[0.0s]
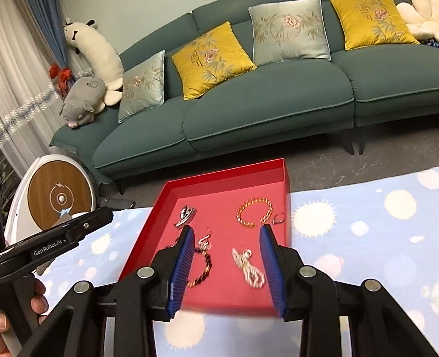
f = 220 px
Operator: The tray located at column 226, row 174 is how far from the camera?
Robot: 15.7in
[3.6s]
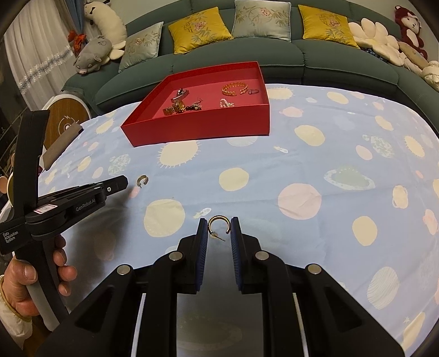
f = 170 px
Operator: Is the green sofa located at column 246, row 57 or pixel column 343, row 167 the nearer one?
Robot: Pixel column 343, row 167
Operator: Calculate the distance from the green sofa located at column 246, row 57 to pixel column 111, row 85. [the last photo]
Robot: 36.4in
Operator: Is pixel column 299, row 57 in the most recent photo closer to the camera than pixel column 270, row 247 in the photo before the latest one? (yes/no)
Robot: No
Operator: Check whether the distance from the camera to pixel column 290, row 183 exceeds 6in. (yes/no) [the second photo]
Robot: Yes
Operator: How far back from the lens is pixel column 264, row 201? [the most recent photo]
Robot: 6.9in
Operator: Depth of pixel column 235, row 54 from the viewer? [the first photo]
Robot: 41.5in
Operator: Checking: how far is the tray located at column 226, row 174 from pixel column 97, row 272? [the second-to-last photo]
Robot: 13.3in
